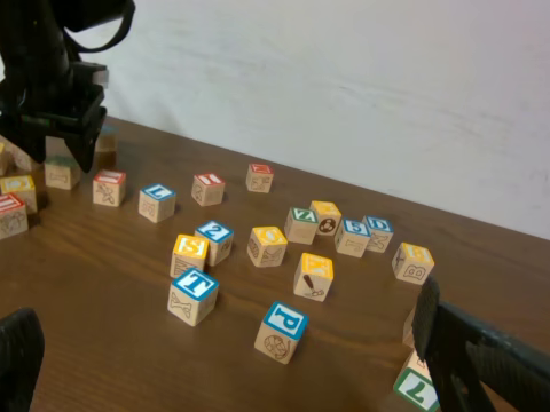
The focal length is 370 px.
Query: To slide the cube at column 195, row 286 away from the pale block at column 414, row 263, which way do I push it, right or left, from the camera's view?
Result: left
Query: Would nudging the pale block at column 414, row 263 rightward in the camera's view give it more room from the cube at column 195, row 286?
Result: yes
